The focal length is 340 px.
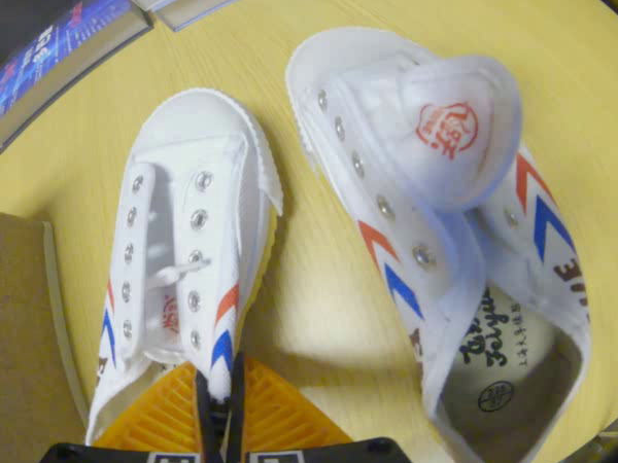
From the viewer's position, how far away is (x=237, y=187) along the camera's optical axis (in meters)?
0.130

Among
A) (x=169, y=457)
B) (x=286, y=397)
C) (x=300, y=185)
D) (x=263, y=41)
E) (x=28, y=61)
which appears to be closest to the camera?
(x=169, y=457)

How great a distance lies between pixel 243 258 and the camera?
0.125 meters

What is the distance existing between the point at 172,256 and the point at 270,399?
81 mm

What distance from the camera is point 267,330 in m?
0.162

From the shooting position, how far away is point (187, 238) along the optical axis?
136 millimetres

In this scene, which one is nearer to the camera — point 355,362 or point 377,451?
point 377,451

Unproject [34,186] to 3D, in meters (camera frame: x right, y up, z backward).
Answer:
(-0.249, 0.051, -0.235)

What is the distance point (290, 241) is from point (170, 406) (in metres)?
0.106

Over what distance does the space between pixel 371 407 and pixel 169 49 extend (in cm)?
32.1

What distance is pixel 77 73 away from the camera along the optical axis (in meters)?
0.248

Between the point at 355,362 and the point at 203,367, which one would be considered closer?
the point at 203,367

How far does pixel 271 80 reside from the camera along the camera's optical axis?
19.6cm

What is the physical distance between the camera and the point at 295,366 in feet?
0.509

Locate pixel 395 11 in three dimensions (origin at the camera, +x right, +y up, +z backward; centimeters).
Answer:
(7.5, 17.6, -18.7)

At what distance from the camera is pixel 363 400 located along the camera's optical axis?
5.68 inches

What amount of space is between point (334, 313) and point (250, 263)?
2.16 inches
